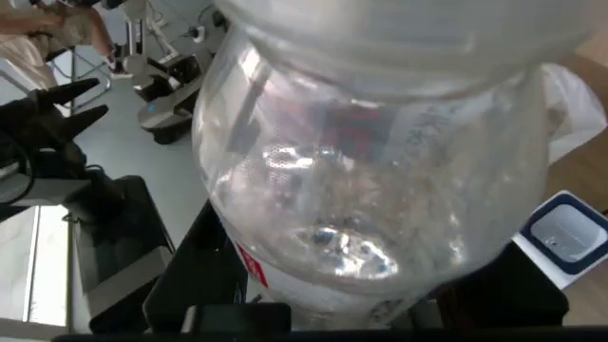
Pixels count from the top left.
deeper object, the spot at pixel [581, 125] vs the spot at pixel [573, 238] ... the spot at pixel [581, 125]
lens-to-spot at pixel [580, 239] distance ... 457 mm
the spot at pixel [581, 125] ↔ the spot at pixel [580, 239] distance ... 209 mm
